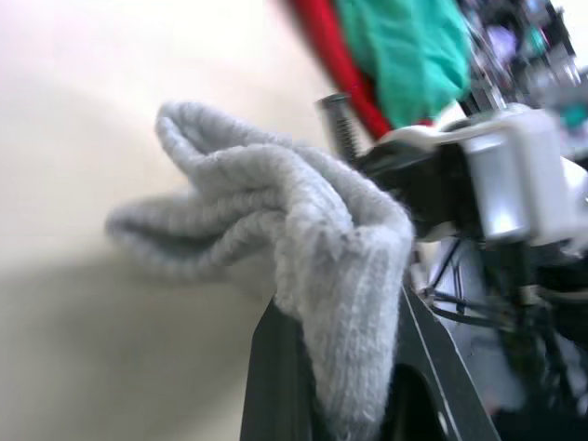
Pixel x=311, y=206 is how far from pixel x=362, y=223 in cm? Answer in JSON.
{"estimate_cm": 1}
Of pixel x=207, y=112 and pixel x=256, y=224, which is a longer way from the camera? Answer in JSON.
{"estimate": "pixel x=207, y=112"}
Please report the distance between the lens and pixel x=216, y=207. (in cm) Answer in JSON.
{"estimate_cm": 9}
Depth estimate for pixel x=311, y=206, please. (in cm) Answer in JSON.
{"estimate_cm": 6}
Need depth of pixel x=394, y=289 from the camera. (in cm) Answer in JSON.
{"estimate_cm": 6}
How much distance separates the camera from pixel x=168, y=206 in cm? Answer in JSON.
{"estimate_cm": 11}
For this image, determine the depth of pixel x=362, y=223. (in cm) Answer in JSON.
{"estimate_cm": 7}
